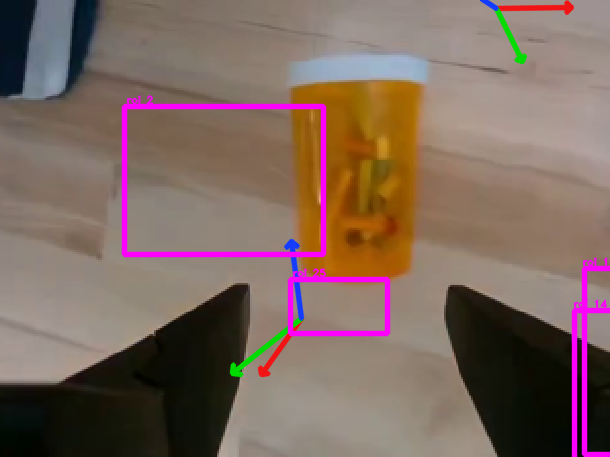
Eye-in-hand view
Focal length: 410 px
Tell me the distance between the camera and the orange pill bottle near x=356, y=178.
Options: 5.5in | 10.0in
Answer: 5.5in
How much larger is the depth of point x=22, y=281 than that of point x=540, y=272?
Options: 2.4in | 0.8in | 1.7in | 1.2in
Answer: 1.7in
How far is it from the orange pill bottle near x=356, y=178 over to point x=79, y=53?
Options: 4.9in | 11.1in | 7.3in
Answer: 4.9in
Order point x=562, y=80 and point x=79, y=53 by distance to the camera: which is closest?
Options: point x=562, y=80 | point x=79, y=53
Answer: point x=562, y=80
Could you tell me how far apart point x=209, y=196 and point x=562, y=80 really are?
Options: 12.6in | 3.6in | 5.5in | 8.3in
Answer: 5.5in
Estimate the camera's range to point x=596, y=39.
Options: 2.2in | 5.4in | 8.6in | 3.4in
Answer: 5.4in
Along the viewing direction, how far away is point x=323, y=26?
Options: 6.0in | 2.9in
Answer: 6.0in
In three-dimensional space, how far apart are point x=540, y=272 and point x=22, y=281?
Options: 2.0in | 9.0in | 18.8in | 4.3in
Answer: 9.0in
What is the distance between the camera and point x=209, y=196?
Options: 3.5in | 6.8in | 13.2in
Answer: 6.8in
